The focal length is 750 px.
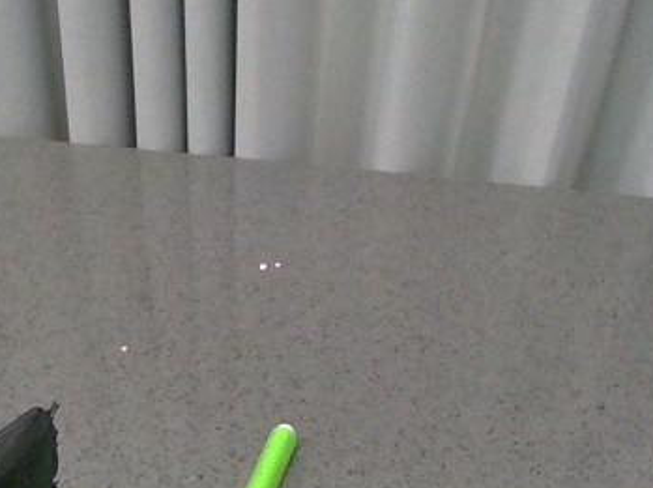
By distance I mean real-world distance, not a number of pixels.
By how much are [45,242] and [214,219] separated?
139 millimetres

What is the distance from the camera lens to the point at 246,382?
455 mm

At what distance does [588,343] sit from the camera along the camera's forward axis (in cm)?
51.6

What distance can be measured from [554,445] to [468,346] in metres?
0.095

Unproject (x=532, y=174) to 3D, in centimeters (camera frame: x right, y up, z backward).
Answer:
(19.6, 6.6, -72.9)

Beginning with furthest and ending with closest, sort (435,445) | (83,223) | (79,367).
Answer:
(83,223)
(79,367)
(435,445)

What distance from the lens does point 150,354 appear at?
1.548 feet

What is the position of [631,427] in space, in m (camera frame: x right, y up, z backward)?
(0.181, -0.109, -0.446)

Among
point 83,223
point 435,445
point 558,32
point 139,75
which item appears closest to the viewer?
point 435,445

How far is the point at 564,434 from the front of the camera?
437 mm

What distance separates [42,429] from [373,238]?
0.538m

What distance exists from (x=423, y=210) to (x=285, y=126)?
161 mm

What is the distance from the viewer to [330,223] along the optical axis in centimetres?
64.2

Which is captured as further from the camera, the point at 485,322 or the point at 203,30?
the point at 203,30

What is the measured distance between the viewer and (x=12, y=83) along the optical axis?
0.730m

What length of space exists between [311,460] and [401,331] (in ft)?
0.450

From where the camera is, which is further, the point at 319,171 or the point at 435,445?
the point at 319,171

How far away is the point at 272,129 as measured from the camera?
72.8 cm

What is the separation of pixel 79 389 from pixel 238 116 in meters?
0.351

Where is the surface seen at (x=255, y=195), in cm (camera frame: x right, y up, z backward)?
(-6.5, 4.4, -68.0)

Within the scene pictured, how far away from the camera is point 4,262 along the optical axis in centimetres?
55.4

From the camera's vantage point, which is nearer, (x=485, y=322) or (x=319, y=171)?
(x=485, y=322)

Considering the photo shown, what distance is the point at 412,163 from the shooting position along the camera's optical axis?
0.741 metres
